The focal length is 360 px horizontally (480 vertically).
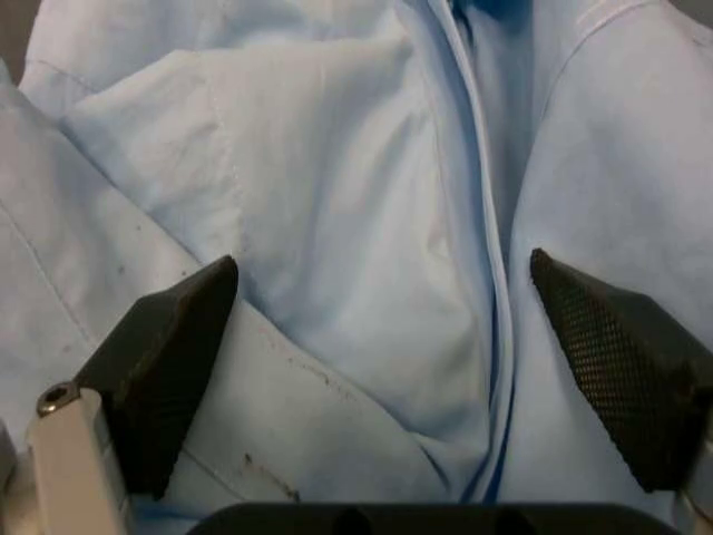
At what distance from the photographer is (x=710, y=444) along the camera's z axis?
6.8 centimetres
